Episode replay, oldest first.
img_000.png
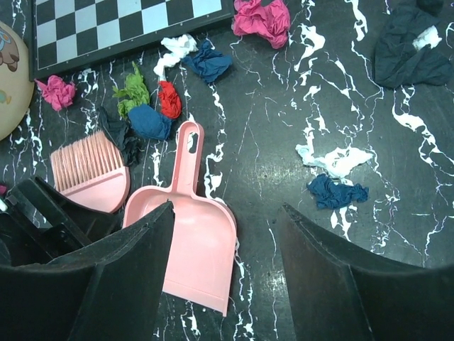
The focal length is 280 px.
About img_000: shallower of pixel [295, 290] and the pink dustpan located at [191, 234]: pixel [295, 290]
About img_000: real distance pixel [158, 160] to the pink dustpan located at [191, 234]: 10.3 centimeters
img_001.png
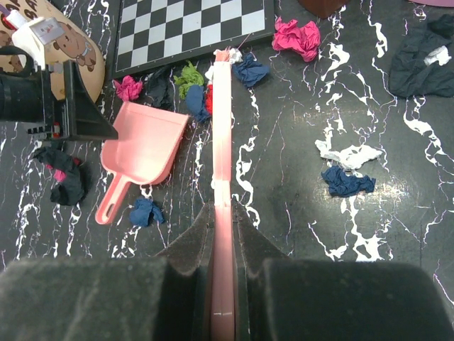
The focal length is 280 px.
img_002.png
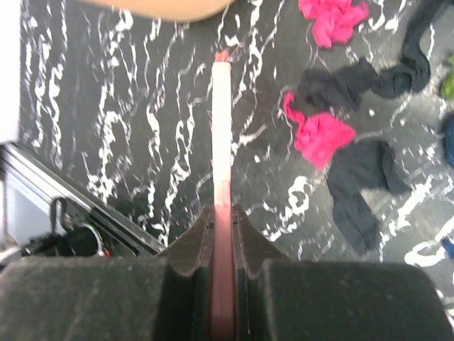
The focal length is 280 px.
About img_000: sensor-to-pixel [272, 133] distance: 31.9 centimeters
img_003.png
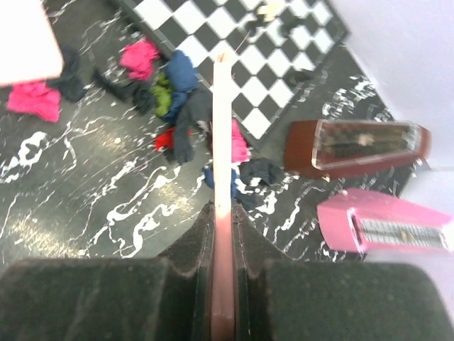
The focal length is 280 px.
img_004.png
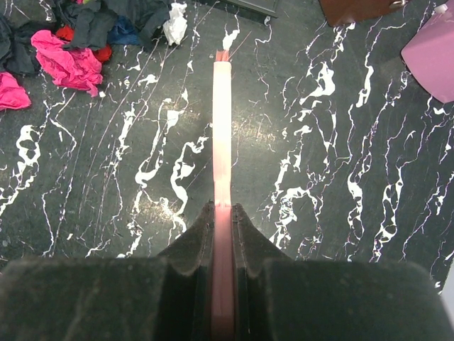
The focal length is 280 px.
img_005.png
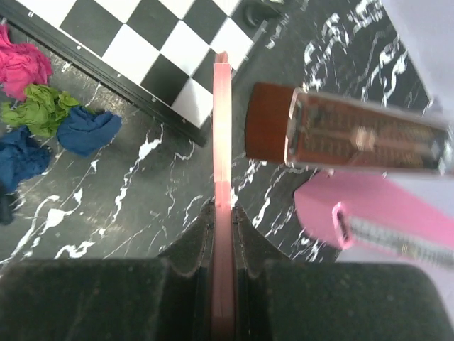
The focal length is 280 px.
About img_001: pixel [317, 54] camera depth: 39.1 centimeters
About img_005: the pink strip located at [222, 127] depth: 13.8 centimeters
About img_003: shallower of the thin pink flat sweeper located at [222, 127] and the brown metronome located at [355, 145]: the thin pink flat sweeper
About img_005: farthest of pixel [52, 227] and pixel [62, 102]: pixel [52, 227]
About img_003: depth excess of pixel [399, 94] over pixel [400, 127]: 22.9 centimeters
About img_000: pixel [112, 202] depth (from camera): 35.8 centimeters
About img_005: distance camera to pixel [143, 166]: 29.0 centimeters
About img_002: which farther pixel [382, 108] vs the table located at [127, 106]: the table located at [127, 106]
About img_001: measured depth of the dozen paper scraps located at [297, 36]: 37.4 centimeters
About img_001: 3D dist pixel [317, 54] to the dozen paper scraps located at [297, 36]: 4.0 centimeters
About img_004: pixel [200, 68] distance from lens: 31.5 centimeters
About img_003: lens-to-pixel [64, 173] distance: 34.6 centimeters
